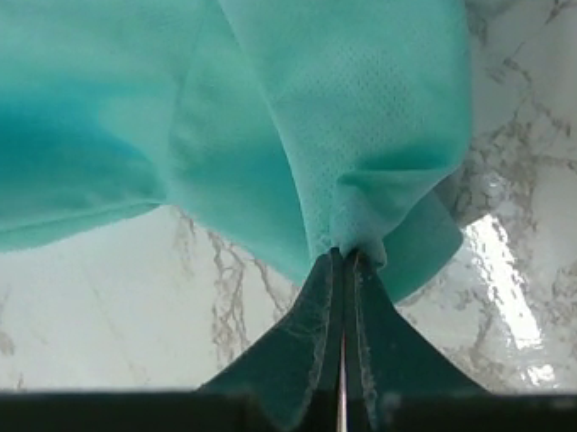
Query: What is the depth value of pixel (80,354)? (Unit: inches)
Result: 12.2 in
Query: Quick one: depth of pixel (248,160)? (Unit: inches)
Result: 8.4 in
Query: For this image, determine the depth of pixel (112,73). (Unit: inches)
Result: 9.0 in
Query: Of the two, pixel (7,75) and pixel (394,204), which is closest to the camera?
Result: pixel (394,204)
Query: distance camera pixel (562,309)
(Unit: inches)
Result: 7.2 in
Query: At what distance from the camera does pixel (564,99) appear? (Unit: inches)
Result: 6.5 in
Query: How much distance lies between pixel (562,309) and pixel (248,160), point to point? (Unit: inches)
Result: 4.1 in
